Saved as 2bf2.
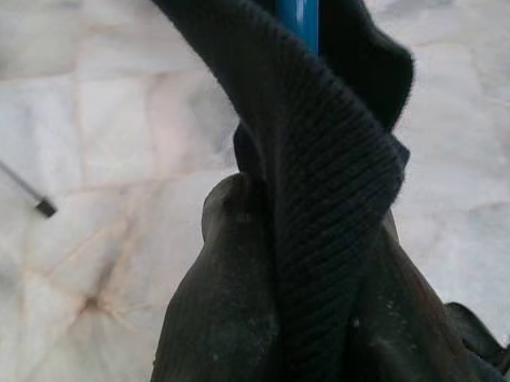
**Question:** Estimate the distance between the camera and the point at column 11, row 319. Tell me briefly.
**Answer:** About 73.9 cm.

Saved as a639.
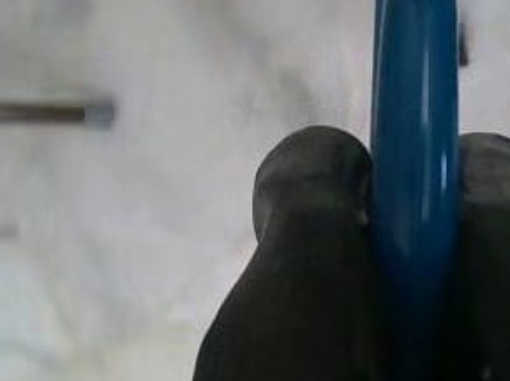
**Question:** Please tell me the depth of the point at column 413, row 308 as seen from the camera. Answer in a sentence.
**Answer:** The camera is 6.8 cm from the point at column 413, row 308.

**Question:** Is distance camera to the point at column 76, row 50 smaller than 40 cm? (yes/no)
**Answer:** no

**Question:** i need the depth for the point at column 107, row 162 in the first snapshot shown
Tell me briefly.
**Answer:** Looks like 84.1 cm.

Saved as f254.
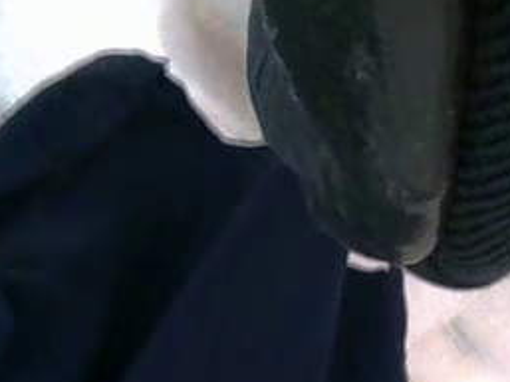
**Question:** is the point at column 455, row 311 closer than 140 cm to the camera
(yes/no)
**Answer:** yes

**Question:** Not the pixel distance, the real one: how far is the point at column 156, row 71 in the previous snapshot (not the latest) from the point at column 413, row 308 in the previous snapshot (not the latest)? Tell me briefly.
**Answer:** 65.2 cm

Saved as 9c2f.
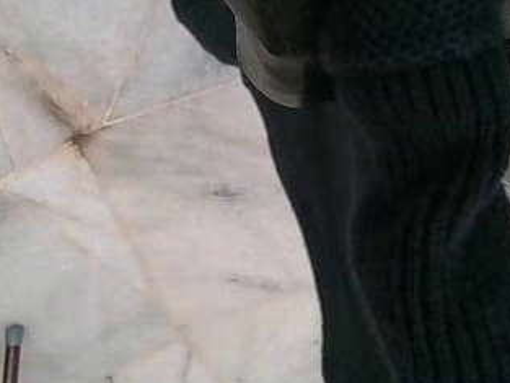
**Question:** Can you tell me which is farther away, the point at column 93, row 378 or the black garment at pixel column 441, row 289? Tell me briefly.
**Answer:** The point at column 93, row 378.

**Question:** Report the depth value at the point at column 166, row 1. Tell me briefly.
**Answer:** Approximately 80.0 cm.

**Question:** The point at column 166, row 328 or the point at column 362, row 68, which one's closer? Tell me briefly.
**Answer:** The point at column 362, row 68.

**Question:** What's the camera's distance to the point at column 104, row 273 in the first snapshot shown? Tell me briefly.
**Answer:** Estimated at 76.2 cm.

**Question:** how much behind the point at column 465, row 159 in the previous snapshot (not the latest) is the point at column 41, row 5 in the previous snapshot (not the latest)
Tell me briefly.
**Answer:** by 68.6 cm

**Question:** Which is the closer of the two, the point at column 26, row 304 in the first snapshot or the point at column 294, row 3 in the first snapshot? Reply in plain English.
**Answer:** The point at column 294, row 3 in the first snapshot, it seems.

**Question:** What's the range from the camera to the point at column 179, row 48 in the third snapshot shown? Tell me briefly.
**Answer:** About 75.0 cm from the camera.

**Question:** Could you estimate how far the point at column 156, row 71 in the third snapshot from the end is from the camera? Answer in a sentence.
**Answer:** That's 69.8 cm.

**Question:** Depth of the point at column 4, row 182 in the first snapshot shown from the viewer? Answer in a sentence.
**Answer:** It's about 75.1 cm away.

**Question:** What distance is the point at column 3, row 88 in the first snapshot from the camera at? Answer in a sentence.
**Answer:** The depth is 90.9 cm.

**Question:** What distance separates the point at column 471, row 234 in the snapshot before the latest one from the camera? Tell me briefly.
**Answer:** About 7.6 cm.

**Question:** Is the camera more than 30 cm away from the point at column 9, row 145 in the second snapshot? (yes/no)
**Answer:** yes

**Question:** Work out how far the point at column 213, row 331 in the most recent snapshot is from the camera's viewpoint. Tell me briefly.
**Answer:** Looks like 108.0 cm.

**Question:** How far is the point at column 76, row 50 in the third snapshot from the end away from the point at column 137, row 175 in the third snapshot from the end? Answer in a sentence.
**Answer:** That's roughly 14.2 cm.

